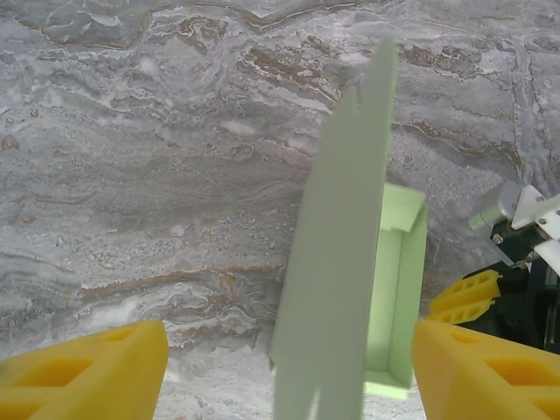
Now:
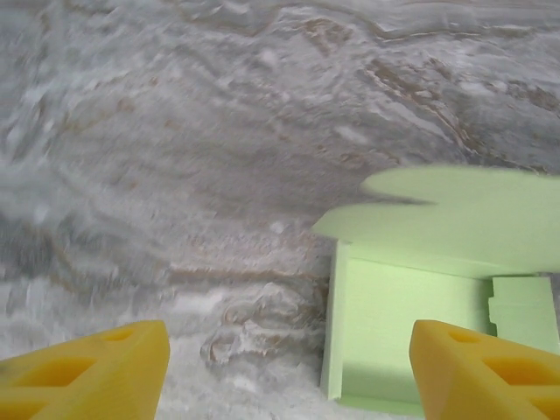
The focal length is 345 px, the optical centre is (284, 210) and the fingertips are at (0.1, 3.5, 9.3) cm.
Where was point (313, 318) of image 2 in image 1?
[223, 305]
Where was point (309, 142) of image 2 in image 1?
[198, 143]
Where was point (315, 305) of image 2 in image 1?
[223, 294]
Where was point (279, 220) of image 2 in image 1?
[179, 223]
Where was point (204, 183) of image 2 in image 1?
[101, 203]
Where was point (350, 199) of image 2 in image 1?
[244, 189]
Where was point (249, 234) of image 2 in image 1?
[152, 242]
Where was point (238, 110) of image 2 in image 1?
[124, 126]
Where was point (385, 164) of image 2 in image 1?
[274, 149]
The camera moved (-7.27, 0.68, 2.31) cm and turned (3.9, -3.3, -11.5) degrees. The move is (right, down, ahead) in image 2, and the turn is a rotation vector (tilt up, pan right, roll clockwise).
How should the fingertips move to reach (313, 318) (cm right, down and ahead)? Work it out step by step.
Same point in image 1: (223, 305)
Lens distortion: small
With the camera's turn undone = (223, 305) rotated by (-3.9, 3.3, 11.5) degrees = (222, 317)
Shift in x = 222 - 313 = -91 px
Pixels from centre = 222 - 284 = -62 px
Depth = (focal length × move right - pixels from centre × move ahead) / shift = (345 × (-7.27) - (-62) × 2.31) / (-91) = (-2508.15 - (-143.22)) / (-91) = -2364.93 / (-91) = 26.0 cm
Right of the camera = (x - centre x) × depth / focal length = (313 - 284) × 26.0 / 345 = 2.2 cm
Down from the camera = (y - centre y) × depth / focal length = (318 - 210) × 26.0 / 345 = 8.1 cm
Offset = (right, down, depth) - fingertips = (2.2, 8.1, 26.0) - (0.1, 3.5, 9.3) = (2.1, 4.6, 16.7) cm
Between the fingers? no
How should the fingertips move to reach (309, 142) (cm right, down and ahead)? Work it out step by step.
Same point in image 1: (198, 143)
Lens distortion: small
With the camera's turn undone = (198, 143) rotated by (-3.9, 3.3, 11.5) degrees = (232, 154)
Shift in x = 232 - 309 = -77 px
Pixels from centre = 232 - 284 = -52 px
Depth = (focal length × move right - pixels from centre × move ahead) / shift = (345 × (-7.27) - (-52) × 2.31) / (-77) = (-2508.15 - (-120.12)) / (-77) = -2388.03 / (-77) = 31.0 cm
Right of the camera = (x - centre x) × depth / focal length = (309 - 284) × 31.0 / 345 = 2.2 cm
Down from the camera = (y - centre y) × depth / focal length = (142 - 210) × 31.0 / 345 = -6.1 cm
Offset = (right, down, depth) - fingertips = (2.2, -6.1, 31.0) - (0.1, 3.5, 9.3) = (2.1, -9.6, 21.7) cm
Between the fingers? no
